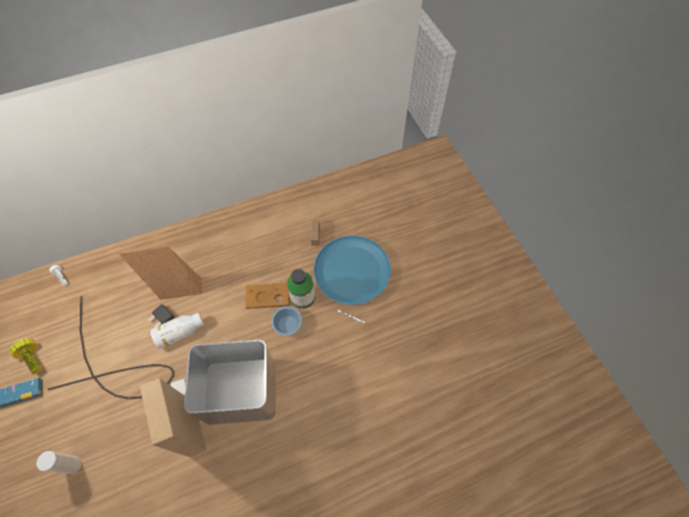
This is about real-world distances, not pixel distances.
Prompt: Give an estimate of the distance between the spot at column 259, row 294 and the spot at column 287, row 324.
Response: 9.8 cm.

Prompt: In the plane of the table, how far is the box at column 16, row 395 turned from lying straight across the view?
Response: 18 deg.

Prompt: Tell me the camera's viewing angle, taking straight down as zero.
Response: 29 deg.

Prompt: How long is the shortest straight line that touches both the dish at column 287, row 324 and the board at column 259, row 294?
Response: 1.6 cm.

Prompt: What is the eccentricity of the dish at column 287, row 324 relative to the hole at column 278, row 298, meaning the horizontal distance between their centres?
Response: 6.3 cm.

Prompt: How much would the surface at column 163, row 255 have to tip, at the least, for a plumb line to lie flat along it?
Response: 0 deg.

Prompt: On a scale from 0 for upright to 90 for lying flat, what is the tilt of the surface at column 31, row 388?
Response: 89 deg.

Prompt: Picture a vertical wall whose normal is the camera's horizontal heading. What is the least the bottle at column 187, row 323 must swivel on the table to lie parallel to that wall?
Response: 27 deg.

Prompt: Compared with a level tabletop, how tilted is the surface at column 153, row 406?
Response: 0 deg.

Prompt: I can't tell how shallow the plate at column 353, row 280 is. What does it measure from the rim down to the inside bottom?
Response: 1.5 cm.

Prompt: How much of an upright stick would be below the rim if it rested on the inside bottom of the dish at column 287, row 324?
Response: 2.2 cm.

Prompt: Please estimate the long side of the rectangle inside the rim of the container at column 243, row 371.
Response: 13.8 cm.

